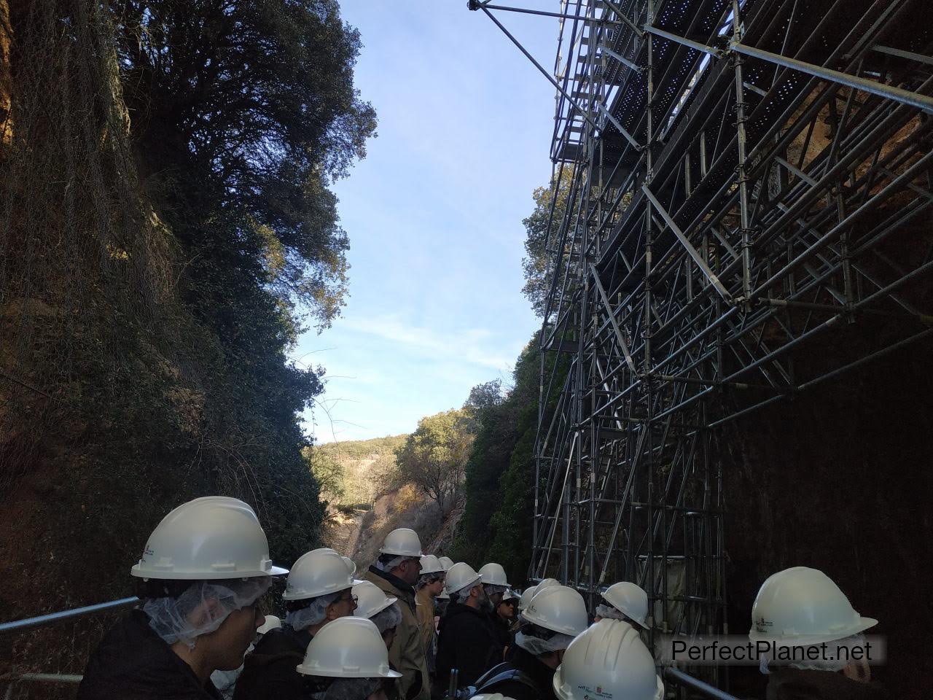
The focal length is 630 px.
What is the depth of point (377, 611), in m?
3.422
